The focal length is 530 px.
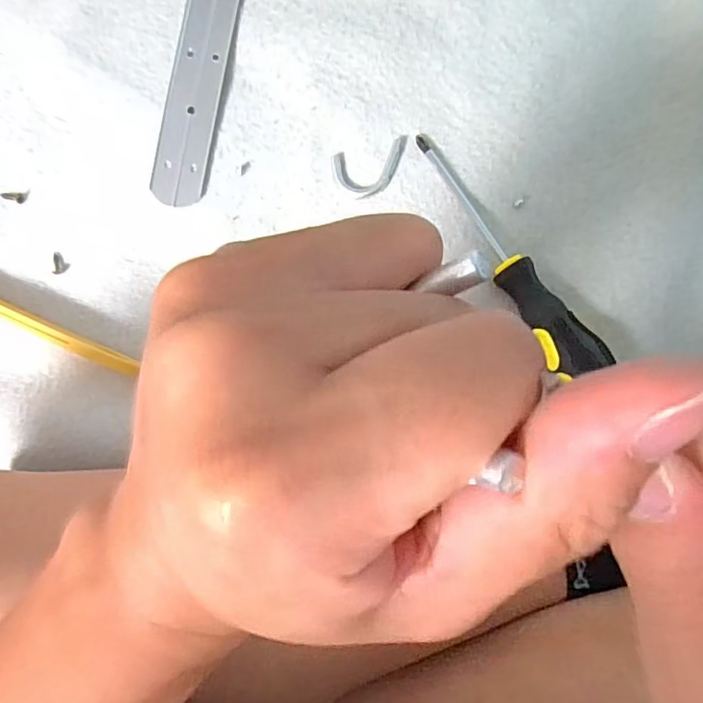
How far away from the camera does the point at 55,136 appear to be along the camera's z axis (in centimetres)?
35.1

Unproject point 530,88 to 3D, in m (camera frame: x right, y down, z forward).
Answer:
(0.112, -0.165, 0.332)

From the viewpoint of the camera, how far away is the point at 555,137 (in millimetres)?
328

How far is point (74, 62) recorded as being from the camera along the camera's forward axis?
1.162 feet

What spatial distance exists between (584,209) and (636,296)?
0.061 meters

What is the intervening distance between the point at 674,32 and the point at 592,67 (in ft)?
0.160

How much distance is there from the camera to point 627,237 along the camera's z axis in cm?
31.6

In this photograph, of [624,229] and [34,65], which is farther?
[34,65]

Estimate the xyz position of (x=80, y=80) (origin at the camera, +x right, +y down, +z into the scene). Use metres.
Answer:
(-0.182, -0.181, 0.355)

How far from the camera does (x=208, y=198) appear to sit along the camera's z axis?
1.112 feet

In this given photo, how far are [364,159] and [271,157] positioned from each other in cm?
6.0

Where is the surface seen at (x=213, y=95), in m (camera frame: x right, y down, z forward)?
(-0.090, -0.167, 0.345)

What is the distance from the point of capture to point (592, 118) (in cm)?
32.6

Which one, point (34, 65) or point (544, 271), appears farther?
point (34, 65)

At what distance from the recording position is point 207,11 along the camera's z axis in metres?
0.349

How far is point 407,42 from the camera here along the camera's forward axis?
0.340m

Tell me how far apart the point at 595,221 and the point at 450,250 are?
8.8 centimetres

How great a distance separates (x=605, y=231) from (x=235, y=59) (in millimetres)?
260

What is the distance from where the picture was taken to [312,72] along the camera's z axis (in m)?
0.343
